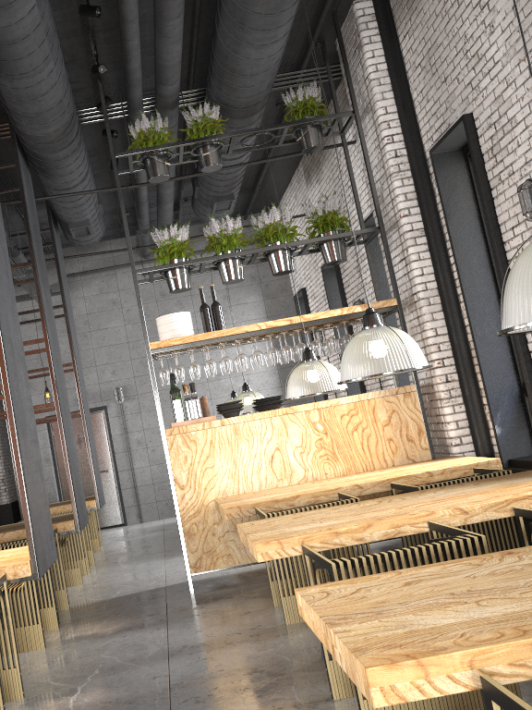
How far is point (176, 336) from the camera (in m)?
7.654
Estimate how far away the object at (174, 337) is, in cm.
767.3
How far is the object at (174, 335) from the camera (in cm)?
767.8
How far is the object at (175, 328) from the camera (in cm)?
768.5
